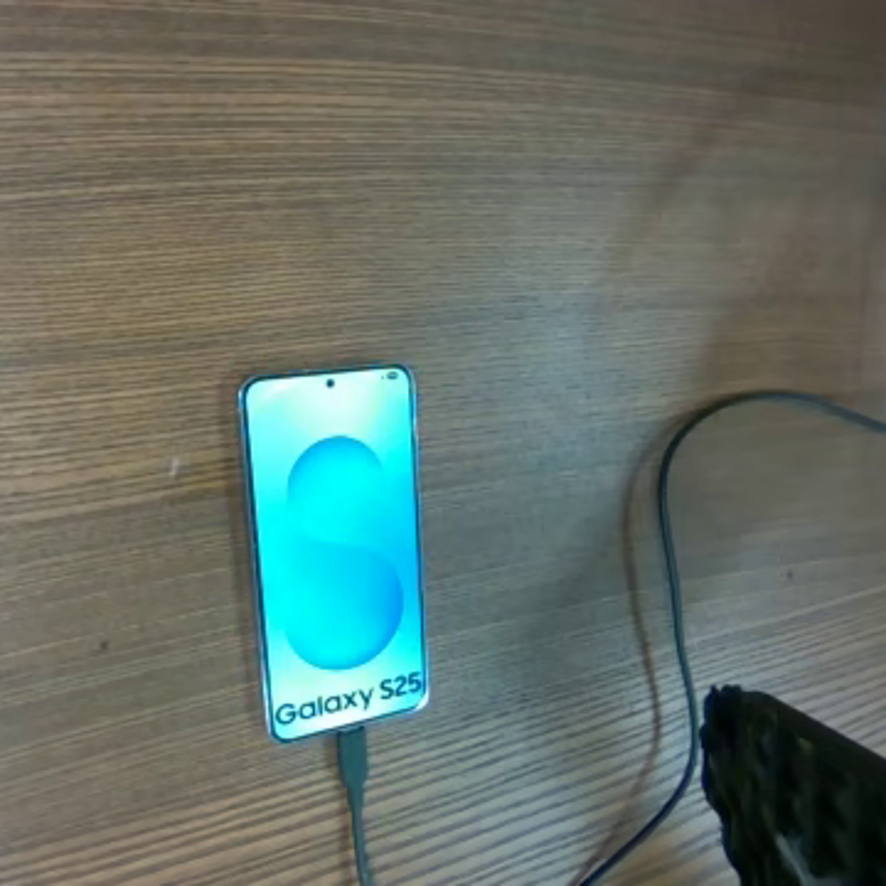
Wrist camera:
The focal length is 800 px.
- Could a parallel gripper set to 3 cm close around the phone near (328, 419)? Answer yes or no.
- no
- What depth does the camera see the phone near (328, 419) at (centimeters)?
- around 30 cm
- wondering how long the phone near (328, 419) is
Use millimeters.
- around 143 mm
